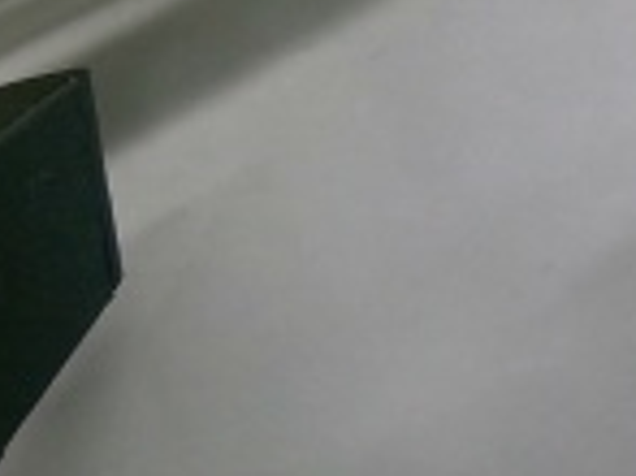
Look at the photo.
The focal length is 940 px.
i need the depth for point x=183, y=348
Approx. 0.109 metres.

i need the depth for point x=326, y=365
Approx. 0.107 metres.

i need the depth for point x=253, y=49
Approx. 0.119 metres.

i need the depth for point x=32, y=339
Approx. 0.080 metres.

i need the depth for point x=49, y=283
Approx. 0.082 metres.

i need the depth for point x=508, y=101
Approx. 0.112 metres.

